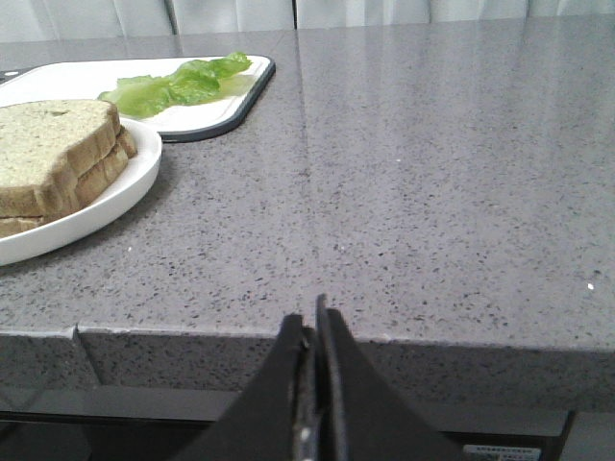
**Question:** How big is the gap between the gripper tips and the plate located at [24, 245]?
**Answer:** roughly 18.8 cm

**Question:** Is the fingertip distance to the bread located at [64, 149] shorter than 9.4 cm?
**Answer:** no

**Question:** How far do the fingertips need to slide left or right to match up with the green lettuce?
**Answer:** left by 14.7 cm

**Question:** Is the gripper going to be short of the green lettuce even after moving 20 cm in the direction it points?
**Answer:** yes

